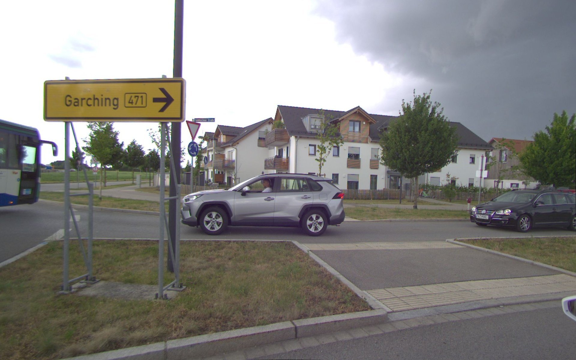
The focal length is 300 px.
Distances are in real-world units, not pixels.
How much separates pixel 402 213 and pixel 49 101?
12.8 meters

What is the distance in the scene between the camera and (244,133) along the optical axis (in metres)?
41.0

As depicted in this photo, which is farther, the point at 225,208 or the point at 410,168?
the point at 410,168

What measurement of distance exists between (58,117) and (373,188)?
2785 centimetres

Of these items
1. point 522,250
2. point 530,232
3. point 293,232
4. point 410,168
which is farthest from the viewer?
point 410,168

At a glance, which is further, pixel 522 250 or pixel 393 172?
pixel 393 172

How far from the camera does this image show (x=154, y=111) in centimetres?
319

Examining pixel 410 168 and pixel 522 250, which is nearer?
pixel 522 250

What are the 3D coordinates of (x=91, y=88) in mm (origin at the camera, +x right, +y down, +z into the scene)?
(-2220, -998, 3296)

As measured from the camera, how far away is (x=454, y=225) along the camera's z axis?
10514 mm

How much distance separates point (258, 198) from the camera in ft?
25.5

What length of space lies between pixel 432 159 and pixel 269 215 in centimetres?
1264

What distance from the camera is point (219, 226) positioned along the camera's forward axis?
7570 millimetres

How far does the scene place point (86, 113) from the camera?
3310 mm

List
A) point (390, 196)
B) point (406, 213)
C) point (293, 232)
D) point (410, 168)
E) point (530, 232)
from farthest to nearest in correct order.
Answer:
point (390, 196)
point (410, 168)
point (406, 213)
point (530, 232)
point (293, 232)

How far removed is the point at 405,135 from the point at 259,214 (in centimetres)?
1240

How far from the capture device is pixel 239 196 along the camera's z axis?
771 cm

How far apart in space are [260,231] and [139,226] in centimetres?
337

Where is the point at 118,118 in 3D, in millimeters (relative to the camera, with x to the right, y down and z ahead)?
(-1899, -677, 3262)

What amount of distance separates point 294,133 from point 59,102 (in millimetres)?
27146

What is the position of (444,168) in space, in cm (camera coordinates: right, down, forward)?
(1887, -156, 3608)

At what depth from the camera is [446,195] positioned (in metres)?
29.0

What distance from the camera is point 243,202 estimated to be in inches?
303
